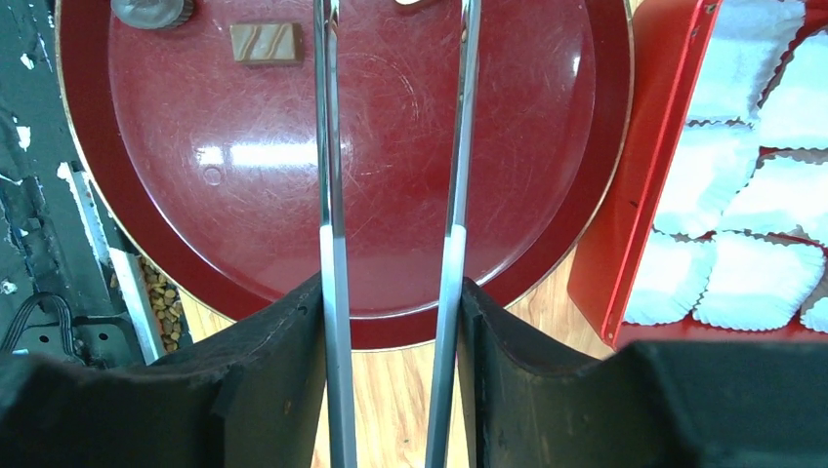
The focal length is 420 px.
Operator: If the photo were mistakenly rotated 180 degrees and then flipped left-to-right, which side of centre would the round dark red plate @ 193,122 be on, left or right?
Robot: Left
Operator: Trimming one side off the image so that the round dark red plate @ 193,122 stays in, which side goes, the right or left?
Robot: Right
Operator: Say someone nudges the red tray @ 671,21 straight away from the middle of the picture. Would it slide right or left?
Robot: Right
